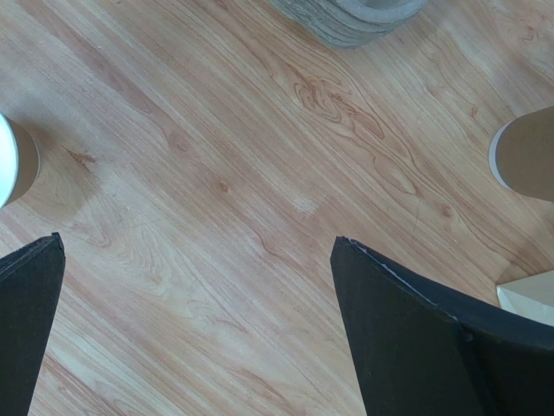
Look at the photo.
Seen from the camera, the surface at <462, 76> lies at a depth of 0.401 m.
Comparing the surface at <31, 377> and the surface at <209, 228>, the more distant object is the surface at <209, 228>.
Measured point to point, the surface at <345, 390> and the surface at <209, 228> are 0.176 m apart.
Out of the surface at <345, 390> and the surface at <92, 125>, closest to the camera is the surface at <92, 125>.
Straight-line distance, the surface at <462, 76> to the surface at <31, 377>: 0.386 m.
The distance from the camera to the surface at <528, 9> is 0.408 m.
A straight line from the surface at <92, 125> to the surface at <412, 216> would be 0.266 m long.
